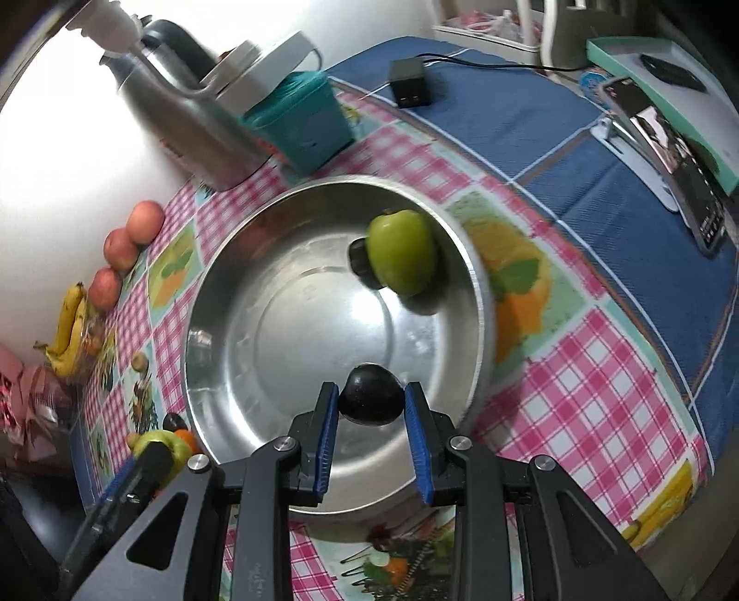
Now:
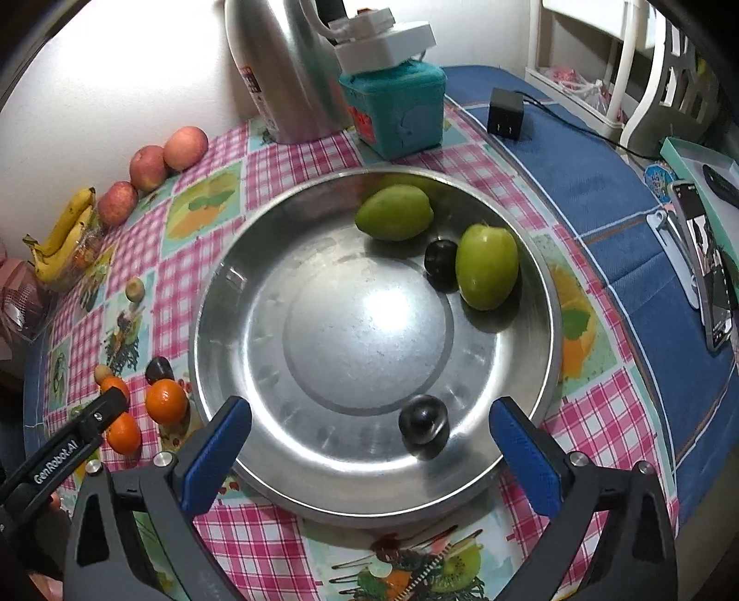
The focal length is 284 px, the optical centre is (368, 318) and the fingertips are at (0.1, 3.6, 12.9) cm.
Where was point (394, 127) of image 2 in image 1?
[296, 146]
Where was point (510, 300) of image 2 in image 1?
[437, 276]
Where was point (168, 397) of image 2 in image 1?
[184, 443]
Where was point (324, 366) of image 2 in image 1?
[292, 385]
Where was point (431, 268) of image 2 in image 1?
[357, 270]
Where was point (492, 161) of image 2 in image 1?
[406, 137]
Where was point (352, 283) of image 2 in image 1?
[298, 304]
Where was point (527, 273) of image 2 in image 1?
[445, 245]
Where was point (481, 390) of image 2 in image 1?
[432, 373]
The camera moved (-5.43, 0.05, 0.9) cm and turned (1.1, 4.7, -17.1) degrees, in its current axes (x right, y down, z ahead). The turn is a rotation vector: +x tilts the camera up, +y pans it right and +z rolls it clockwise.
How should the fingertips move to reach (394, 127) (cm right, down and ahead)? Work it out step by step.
Same point in image 1: (296, 146)
Lens distortion: too large to triangulate
Depth by eye ≈ 20.5 cm
Right of the camera ≈ 2.2 cm
Down from the camera ≈ -16.5 cm
From the fingertips = (right, down, depth) - fingertips = (2.2, -16.5, 20.5) - (0.1, 3.6, 12.9) = (2.1, -20.1, 7.6) cm
Between the fingers? no
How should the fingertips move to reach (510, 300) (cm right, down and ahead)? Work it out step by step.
Same point in image 1: (437, 276)
Lens distortion: too large to triangulate
Depth by eye ≈ 16.4 cm
Right of the camera ≈ 9.0 cm
Down from the camera ≈ -1.1 cm
From the fingertips = (right, down, depth) - fingertips = (9.0, -1.1, 16.4) - (0.1, 3.6, 12.9) = (8.9, -4.7, 3.5) cm
Between the fingers? no
